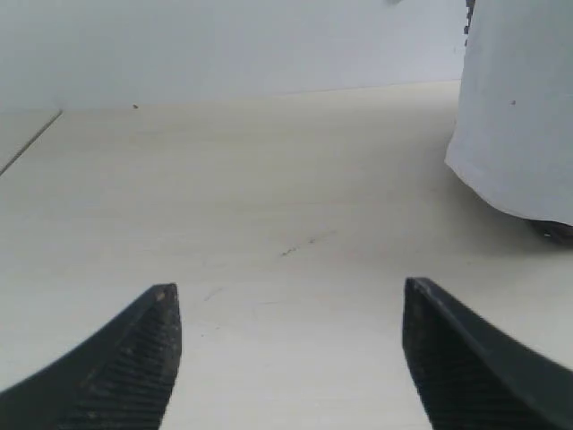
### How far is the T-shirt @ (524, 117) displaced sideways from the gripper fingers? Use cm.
right by 16.8 centimetres

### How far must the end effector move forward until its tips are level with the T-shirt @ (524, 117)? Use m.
0.214 metres

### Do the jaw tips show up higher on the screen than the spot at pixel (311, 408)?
yes

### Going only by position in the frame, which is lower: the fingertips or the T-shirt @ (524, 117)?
the fingertips

